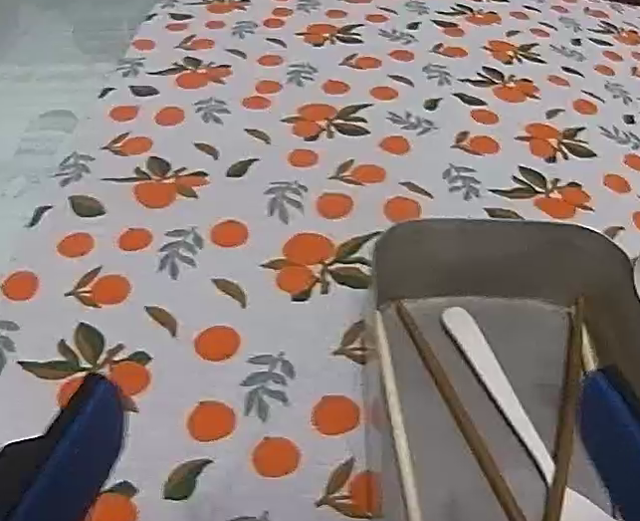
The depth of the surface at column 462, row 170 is 38.5 centimeters.
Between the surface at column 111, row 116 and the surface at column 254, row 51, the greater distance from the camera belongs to the surface at column 254, row 51.
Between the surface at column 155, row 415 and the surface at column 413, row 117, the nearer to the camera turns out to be the surface at column 155, row 415.
